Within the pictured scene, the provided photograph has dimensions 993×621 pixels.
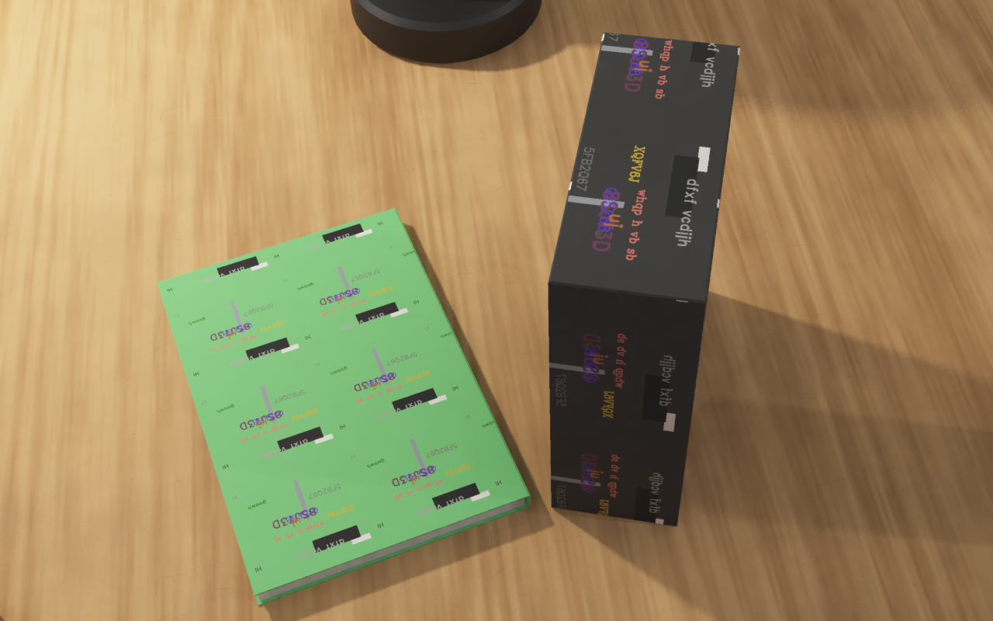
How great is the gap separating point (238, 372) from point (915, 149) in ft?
1.423

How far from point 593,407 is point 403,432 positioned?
137 millimetres

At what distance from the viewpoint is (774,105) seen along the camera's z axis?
90.1cm

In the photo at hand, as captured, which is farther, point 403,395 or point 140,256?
point 140,256

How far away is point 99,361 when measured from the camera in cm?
79.7

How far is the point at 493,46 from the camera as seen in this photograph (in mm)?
931

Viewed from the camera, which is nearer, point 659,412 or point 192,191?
point 659,412

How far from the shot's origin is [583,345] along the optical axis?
0.611 metres

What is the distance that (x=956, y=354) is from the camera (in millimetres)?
778

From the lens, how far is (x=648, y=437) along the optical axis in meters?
0.658

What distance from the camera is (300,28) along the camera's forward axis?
96.4cm

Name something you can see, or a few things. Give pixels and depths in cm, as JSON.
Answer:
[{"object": "book", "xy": [337, 404], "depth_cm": 75.9}]

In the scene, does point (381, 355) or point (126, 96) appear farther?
point (126, 96)

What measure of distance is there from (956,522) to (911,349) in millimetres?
108

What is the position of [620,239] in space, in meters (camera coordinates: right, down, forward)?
(0.052, -0.030, 0.594)

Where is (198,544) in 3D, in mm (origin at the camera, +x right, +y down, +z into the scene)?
(-153, 120, 724)

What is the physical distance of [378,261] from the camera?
0.819 metres

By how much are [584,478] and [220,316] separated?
0.778 ft
